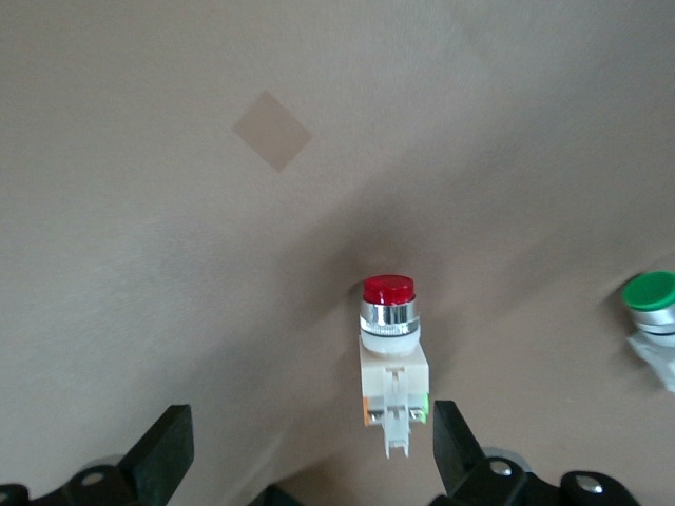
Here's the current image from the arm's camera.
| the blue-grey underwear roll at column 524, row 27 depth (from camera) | Not in the image. |
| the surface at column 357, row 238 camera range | 199 millimeters. |
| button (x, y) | column 392, row 357 |
